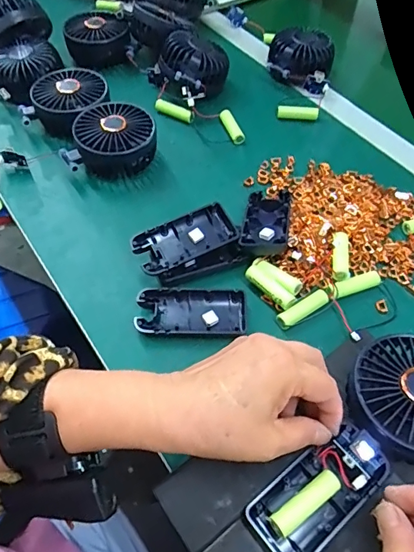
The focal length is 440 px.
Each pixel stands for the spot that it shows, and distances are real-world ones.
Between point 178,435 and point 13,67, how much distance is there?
49.7 centimetres

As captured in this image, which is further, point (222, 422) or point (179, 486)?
point (179, 486)

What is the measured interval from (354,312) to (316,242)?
7.9 cm

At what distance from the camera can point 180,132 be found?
1.761 ft

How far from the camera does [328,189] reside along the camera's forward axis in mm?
479

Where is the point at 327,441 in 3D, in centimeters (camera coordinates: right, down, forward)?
(8.0, 11.0, 29.5)

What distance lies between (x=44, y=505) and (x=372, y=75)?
3.003 feet

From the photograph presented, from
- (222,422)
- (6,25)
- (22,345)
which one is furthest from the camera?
(6,25)

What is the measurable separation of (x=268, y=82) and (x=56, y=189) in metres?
0.324

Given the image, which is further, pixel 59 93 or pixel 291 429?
pixel 59 93

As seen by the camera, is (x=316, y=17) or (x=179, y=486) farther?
(x=316, y=17)

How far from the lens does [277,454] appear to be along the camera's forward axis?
0.266 m

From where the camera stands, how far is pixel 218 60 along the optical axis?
54.7 centimetres

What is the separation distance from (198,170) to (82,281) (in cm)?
18.2

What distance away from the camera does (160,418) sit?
0.252m

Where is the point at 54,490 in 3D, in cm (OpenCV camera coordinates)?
(-9.6, 13.5, 27.9)

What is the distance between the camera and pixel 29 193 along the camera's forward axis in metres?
0.470

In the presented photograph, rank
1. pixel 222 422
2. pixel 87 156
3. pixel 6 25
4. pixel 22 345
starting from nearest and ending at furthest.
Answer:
1. pixel 222 422
2. pixel 22 345
3. pixel 87 156
4. pixel 6 25

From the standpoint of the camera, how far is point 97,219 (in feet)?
1.466

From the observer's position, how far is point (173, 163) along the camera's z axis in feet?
1.663

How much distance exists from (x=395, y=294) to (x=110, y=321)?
260 millimetres

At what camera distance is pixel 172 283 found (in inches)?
15.71

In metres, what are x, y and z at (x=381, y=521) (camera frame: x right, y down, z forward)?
(0.100, 0.140, 0.253)
